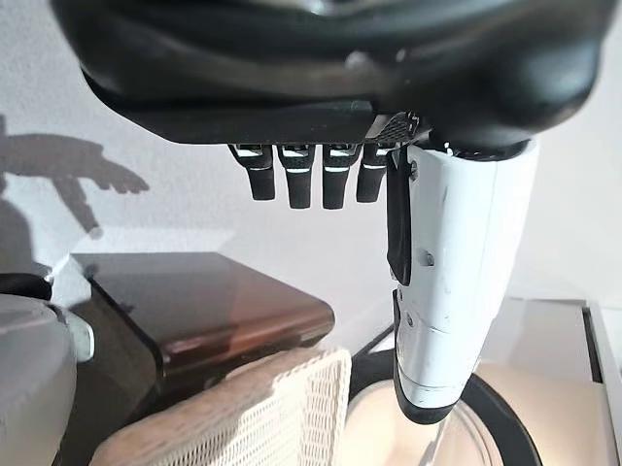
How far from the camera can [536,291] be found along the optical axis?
1306 millimetres

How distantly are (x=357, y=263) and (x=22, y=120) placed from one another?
89.1 cm

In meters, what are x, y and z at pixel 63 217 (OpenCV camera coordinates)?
(-0.396, -0.016, 0.490)

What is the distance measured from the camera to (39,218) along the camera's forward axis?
47.0cm

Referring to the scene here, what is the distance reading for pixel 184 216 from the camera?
24.64 inches

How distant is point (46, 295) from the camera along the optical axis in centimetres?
48.9

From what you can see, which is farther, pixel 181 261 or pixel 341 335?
pixel 341 335

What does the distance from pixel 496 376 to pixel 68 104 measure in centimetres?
120.7

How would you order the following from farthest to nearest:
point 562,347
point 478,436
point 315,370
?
point 562,347
point 478,436
point 315,370

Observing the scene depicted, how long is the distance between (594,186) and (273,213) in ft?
3.781

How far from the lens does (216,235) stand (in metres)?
0.682

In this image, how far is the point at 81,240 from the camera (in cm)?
51.2

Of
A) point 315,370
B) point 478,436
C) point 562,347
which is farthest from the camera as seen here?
point 562,347

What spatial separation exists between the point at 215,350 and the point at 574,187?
1350mm

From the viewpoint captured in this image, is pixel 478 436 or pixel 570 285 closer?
pixel 478 436

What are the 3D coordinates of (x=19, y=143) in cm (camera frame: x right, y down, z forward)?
(-41.8, -12.0, 44.0)

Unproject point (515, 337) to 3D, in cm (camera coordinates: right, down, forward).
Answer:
(69.3, 38.3, 109.8)

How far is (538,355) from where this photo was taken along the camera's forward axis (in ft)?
3.238

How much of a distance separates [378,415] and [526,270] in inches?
40.31

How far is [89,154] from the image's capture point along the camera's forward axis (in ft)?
1.637

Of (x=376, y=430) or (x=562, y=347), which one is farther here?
(x=562, y=347)

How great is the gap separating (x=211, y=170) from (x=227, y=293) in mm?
298

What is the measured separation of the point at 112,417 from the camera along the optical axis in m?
0.323
